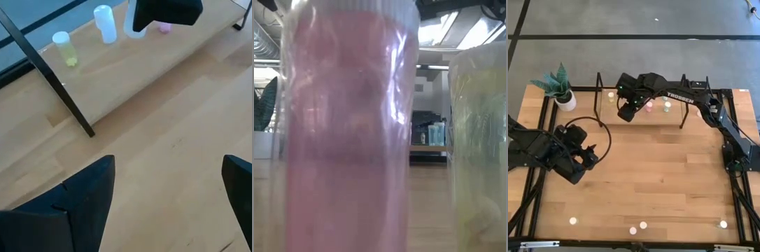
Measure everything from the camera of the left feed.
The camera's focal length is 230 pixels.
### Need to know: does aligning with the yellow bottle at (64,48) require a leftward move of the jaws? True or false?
true

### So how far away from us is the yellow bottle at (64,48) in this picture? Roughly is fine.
38 centimeters

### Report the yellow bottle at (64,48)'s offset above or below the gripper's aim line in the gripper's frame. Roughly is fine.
up: 5 centimeters

